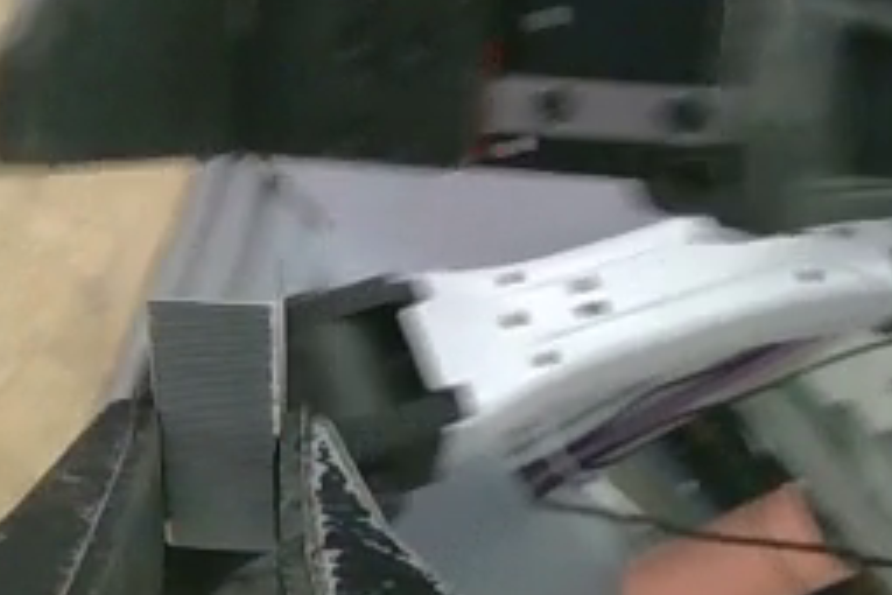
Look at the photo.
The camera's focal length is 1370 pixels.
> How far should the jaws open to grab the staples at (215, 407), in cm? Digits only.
1.1
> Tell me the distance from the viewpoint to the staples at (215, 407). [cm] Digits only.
13.7
